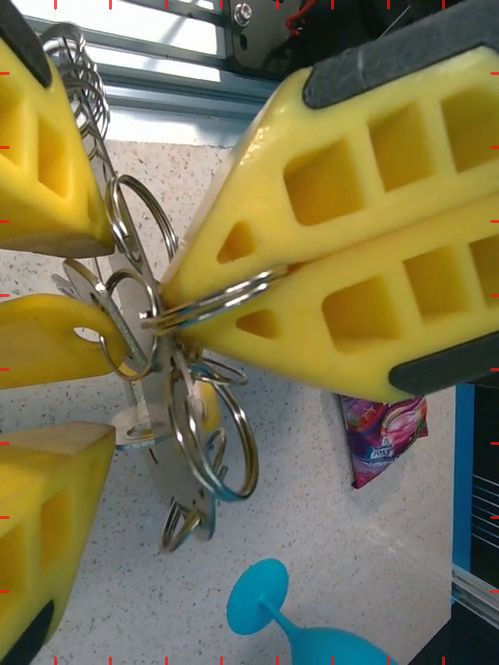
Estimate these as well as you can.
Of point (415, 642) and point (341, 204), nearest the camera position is point (341, 204).
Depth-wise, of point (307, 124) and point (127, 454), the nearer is point (307, 124).
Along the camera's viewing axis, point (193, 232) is 62 mm out.
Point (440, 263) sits 61 mm from the camera.
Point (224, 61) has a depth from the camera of 308 mm.
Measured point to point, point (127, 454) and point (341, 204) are 284 mm apart.
